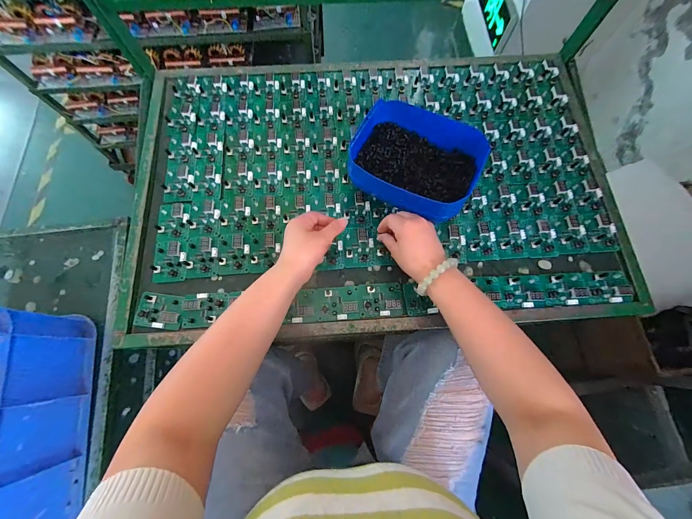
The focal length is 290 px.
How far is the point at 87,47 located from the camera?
0.680 m

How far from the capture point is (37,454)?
37.9cm

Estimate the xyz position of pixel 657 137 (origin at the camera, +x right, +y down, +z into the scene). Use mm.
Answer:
(912, -359, 855)

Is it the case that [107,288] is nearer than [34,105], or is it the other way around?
[107,288]

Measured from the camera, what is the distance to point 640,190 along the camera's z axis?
79.9 centimetres

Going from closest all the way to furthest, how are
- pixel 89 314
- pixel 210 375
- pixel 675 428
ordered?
pixel 210 375 < pixel 89 314 < pixel 675 428

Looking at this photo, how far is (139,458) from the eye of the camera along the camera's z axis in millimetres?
231

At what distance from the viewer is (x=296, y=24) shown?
2.317 ft

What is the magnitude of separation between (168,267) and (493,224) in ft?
1.693

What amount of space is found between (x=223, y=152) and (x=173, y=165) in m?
0.083

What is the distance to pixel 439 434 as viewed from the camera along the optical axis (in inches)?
16.14

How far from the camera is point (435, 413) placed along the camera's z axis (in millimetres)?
416

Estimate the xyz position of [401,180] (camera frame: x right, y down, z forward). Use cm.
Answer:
(8.7, -12.5, 45.7)

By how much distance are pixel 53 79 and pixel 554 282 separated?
46.67 inches

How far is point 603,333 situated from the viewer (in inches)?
28.73

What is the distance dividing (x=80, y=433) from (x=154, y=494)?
14.26 inches

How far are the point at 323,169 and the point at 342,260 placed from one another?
16.6 centimetres

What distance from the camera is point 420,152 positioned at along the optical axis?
1.584 feet

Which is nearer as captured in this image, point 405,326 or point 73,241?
point 405,326

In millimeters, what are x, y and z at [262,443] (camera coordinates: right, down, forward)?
(-124, 272, 432)

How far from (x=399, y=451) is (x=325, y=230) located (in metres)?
0.337

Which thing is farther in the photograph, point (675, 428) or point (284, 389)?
point (675, 428)

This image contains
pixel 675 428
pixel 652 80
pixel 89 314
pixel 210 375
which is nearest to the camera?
pixel 210 375
